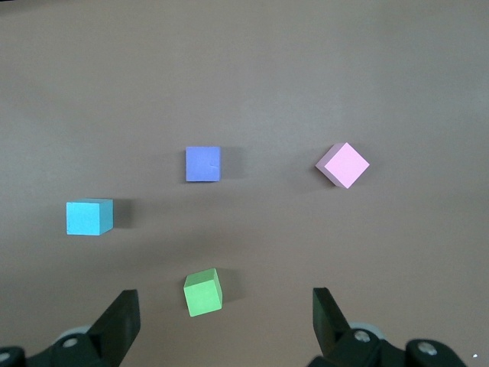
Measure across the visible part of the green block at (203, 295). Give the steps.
Real size ≈ 8.0 cm
Edge pixels: (198, 272), (208, 312)
Apparent size = √((208 - 198)² + (312 - 272)²) = 41 px
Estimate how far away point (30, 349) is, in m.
0.613
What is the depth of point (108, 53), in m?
0.561
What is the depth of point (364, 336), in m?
0.102
